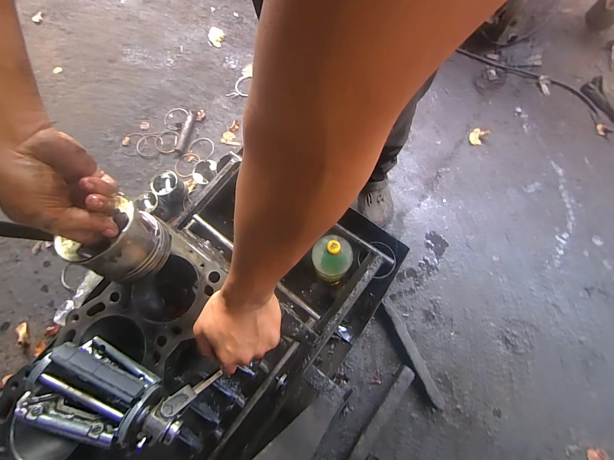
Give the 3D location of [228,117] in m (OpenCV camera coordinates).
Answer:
(-0.303, -0.436, 1.097)

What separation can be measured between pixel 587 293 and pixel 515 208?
31.3 cm

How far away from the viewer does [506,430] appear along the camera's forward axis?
2.531ft

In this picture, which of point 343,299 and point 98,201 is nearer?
point 98,201

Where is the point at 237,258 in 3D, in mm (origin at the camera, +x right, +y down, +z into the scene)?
(-66, 27, 270)

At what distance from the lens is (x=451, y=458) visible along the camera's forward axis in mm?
751

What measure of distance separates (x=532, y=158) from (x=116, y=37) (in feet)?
5.704

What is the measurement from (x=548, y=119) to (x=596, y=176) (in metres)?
0.254

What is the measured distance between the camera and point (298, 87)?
0.119 meters

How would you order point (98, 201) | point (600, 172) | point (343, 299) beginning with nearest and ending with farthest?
1. point (98, 201)
2. point (343, 299)
3. point (600, 172)

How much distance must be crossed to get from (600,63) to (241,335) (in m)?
1.658

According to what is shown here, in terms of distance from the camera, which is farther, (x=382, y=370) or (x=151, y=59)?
(x=151, y=59)

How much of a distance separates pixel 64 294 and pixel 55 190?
0.937 metres

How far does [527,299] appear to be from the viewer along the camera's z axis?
2.816 feet

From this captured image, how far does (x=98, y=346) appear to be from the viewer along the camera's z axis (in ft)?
1.186

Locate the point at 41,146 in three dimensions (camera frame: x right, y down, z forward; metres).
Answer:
(-0.224, -0.071, 0.239)

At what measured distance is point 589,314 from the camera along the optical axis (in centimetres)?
81.4

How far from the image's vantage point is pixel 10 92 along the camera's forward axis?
22.3cm

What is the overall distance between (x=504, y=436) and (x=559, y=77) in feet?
4.227

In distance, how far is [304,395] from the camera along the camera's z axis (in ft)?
2.640

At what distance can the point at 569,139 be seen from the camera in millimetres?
1027

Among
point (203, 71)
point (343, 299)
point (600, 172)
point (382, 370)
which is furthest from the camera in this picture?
point (203, 71)

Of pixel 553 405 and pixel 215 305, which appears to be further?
pixel 553 405
